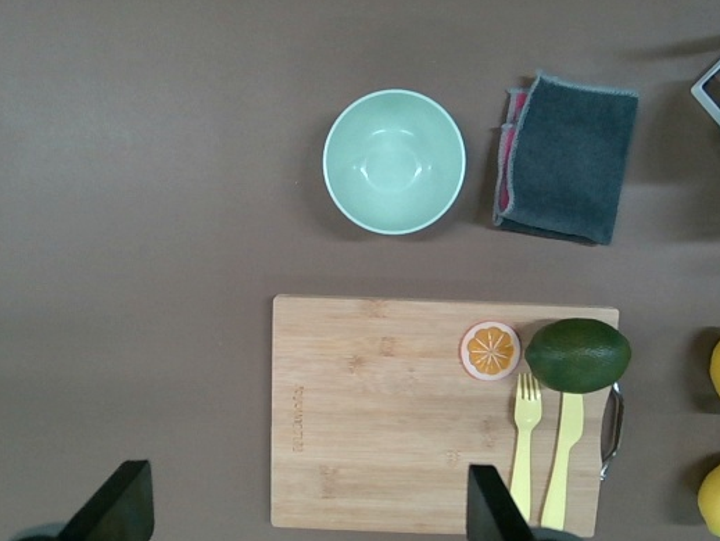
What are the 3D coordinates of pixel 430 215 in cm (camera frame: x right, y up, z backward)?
(6.1, 4.7, -46.5)

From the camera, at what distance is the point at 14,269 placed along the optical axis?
0.520 meters

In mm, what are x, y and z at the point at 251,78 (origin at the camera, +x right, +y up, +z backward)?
(-101, 179, -500)

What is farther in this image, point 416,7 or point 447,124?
point 416,7

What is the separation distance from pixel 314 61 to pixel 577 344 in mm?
345

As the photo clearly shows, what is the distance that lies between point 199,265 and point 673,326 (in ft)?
1.529

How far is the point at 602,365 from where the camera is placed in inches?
17.84

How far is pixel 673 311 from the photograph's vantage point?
1.716 feet

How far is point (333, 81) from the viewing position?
1.641 feet

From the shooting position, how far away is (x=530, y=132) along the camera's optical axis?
48.7 cm

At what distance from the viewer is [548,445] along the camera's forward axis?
526 millimetres

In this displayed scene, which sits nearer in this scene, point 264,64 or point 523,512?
point 264,64

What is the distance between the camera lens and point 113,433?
53.8 cm

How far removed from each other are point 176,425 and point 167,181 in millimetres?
244

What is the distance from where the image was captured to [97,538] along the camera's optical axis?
114 mm

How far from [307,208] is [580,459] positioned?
0.365 m

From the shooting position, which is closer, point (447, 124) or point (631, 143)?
point (447, 124)

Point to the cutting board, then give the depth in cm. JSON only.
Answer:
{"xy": [389, 414], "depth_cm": 52.3}
